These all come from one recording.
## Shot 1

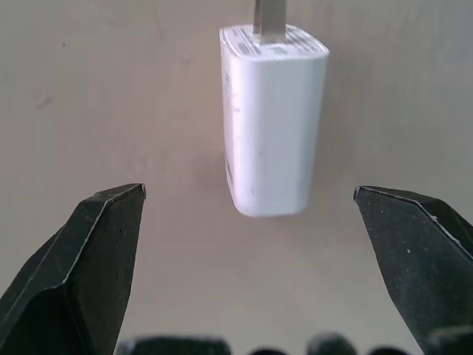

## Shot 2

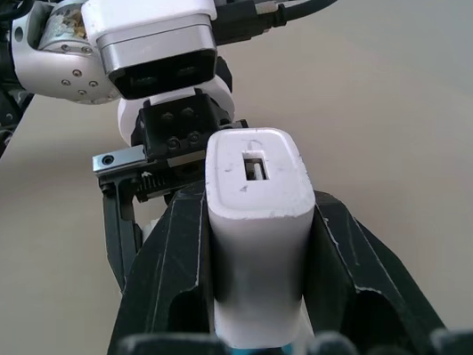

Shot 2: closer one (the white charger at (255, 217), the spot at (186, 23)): white charger at (255, 217)
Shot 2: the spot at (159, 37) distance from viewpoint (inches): 4.3
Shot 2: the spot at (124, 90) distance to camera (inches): 5.0
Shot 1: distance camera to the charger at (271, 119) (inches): 3.8
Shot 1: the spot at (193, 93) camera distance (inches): 4.9
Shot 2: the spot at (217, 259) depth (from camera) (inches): 3.0
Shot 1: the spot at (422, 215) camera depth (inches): 3.0
